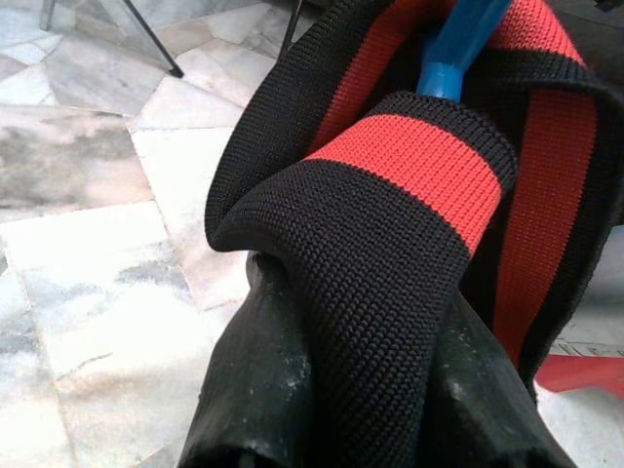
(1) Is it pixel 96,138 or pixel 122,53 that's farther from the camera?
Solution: Pixel 122,53.
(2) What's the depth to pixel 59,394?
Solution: Roughly 26 inches.
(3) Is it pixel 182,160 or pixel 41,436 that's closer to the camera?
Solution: Pixel 41,436.
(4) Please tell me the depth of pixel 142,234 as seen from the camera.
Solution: Roughly 33 inches.
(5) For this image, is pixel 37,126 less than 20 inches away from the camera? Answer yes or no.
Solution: No.
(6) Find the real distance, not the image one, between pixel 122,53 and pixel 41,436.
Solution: Roughly 38 inches.
